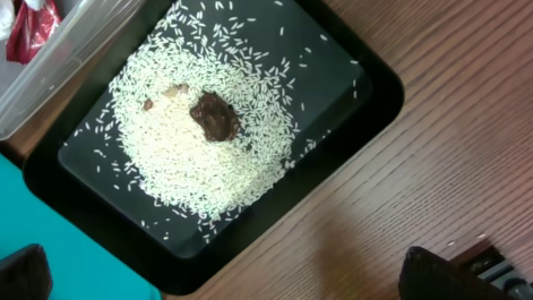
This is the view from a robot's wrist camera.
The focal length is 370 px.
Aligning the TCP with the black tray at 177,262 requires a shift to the left.
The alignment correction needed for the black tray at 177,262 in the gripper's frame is 5 cm left and 20 cm down.
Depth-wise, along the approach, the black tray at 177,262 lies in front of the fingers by 21 cm.
